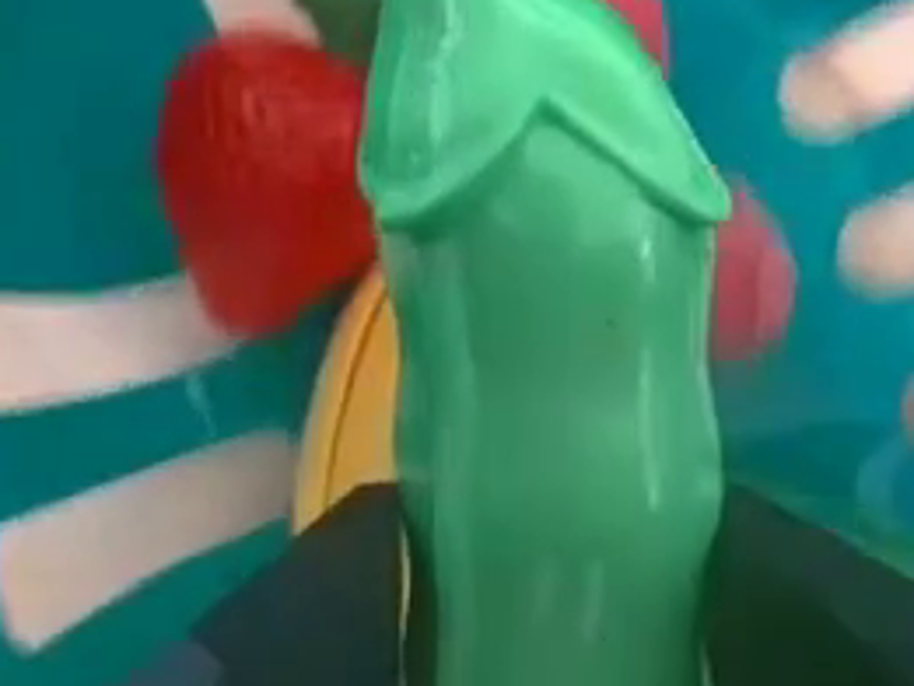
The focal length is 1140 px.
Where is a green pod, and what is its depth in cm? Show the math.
Location: (544, 355)
Edge pixels: (399, 420), (714, 408)
Size in pixels = sqrt((714 - 399)^2 + (420 - 408)^2) = 315 px
Actual size: about 2.7 cm
Distance from the camera = focal length * actual size / size in pixels = 1140 * 2.7 / 315 = 9.8 cm
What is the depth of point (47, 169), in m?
0.139
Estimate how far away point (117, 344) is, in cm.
15.6
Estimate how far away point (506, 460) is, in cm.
9.3
